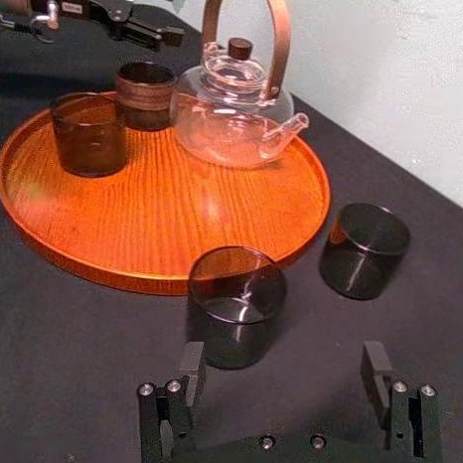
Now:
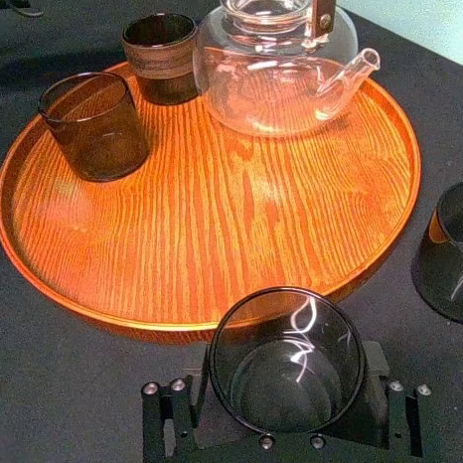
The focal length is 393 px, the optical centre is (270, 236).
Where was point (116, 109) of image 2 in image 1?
[114, 123]
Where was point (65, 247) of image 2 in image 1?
[55, 218]
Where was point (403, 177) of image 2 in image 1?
[317, 205]
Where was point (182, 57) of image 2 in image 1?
[162, 96]
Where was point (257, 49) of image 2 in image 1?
[224, 99]
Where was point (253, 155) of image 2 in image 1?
[210, 176]
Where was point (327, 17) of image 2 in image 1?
[276, 88]
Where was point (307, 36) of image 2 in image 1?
[261, 98]
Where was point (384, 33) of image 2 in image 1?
[310, 109]
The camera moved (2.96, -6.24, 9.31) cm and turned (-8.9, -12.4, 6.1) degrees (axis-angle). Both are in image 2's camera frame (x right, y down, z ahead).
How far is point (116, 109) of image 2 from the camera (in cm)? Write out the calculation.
Match in image 1: (114, 123)
Lens distortion: small
Without the rotation = (114, 123) rotated by (8.9, 12.4, -6.1) degrees = (186, 76)
Disparity in x = 186 - 116 = 70 px
Pixels from centre = 186 - 270 = -84 px
Depth = (focal length × move right - pixels from centre × move ahead) / disparity = (393 × 2.96 - (-84) × 9.31) / 70 = (1163.28 - (-782.04)) / 70 = 1945.32 / 70 = 27.8 cm
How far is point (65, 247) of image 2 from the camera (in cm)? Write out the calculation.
Match in image 1: (55, 218)
Lens distortion: small
Without the rotation = (55, 218) rotated by (8.9, 12.4, -6.1) degrees = (149, 177)
Disparity in x = 149 - 65 = 84 px
Pixels from centre = 149 - 270 = -121 px
Depth = (focal length × move right - pixels from centre × move ahead) / disparity = (393 × 2.96 - (-121) × 9.31) / 84 = (1163.28 - (-1126.51)) / 84 = 2289.79 / 84 = 27.3 cm
